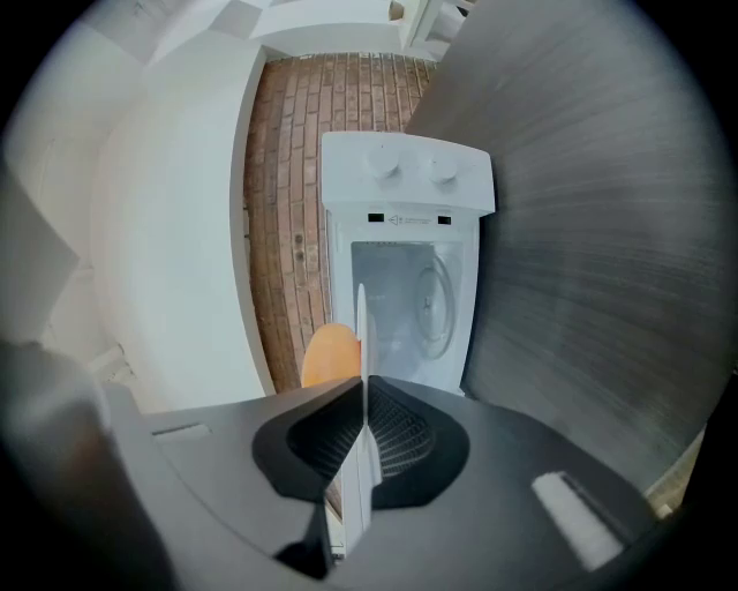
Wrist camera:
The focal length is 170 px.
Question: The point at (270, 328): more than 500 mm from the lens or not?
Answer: yes

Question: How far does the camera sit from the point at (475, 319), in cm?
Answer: The camera is 29.8 cm from the point at (475, 319).

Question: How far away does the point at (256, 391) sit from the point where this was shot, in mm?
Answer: The depth is 701 mm.

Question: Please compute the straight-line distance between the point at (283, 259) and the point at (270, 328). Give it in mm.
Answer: That's roughly 343 mm.

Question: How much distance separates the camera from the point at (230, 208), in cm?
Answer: I'd estimate 52.0 cm.

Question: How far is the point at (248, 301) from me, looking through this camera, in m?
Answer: I'd say 0.665 m.

